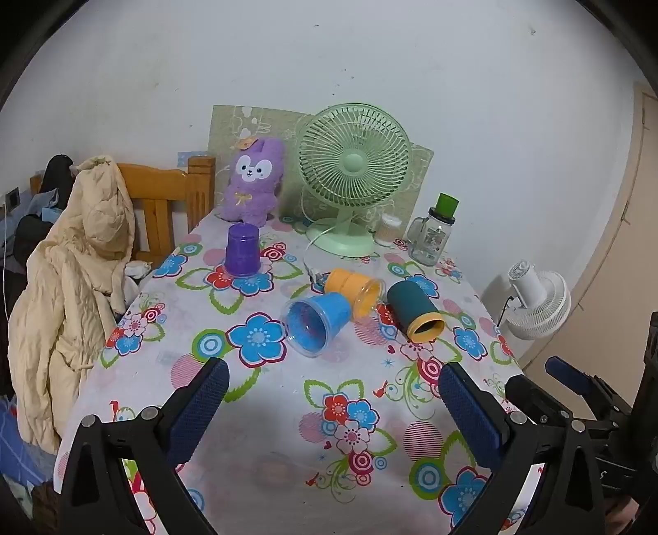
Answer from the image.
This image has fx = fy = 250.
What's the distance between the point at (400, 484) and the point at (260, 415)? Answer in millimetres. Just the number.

175

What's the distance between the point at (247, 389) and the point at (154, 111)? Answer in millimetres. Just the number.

745

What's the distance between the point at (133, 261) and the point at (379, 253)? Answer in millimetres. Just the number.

708

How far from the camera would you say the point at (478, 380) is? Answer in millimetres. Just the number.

349

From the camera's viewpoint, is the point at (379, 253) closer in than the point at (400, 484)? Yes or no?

no

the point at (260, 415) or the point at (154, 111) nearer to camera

point at (260, 415)

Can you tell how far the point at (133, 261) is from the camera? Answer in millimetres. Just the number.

580

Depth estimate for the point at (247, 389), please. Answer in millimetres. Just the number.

268

